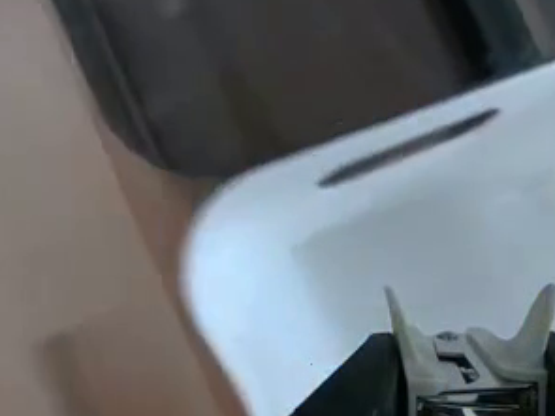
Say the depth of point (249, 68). ~22.7cm.
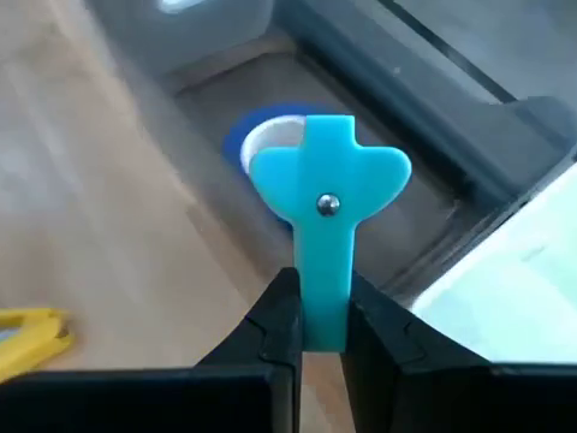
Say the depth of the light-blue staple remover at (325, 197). ~8.2cm.
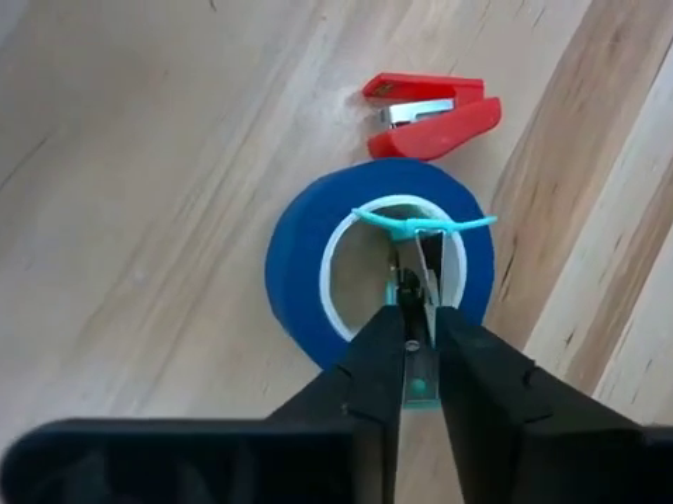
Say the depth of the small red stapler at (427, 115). ~14.1cm.
